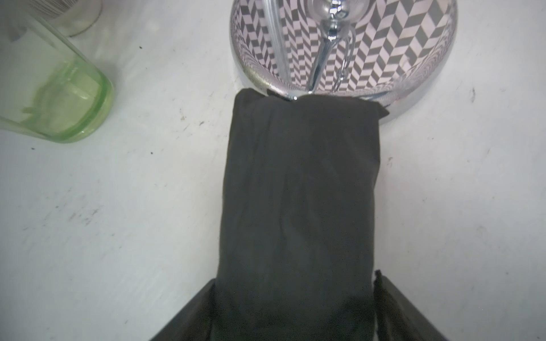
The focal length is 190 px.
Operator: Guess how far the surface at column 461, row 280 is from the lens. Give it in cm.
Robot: The depth is 10.1cm.
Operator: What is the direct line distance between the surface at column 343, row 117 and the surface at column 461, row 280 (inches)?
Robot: The distance is about 4.0in.
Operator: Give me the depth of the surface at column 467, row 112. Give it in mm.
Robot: Estimated at 128mm.
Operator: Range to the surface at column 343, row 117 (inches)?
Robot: The depth is 4.1in.
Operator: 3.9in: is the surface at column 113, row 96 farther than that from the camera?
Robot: Yep
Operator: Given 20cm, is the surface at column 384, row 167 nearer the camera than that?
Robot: Yep
